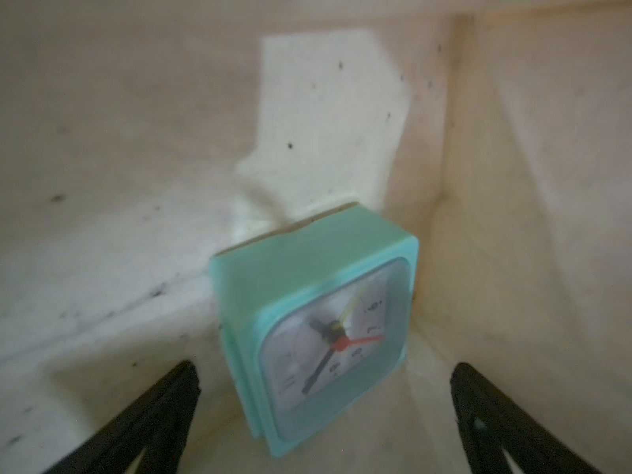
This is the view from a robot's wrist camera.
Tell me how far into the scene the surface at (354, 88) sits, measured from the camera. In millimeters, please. ~98 millimeters
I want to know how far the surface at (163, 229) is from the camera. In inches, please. ~3.7 inches
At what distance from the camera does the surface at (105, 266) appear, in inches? ~3.6 inches
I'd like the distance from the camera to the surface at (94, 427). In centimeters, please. ~10.7 centimeters
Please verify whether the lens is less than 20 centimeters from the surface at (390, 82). yes
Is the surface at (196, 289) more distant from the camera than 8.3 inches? no
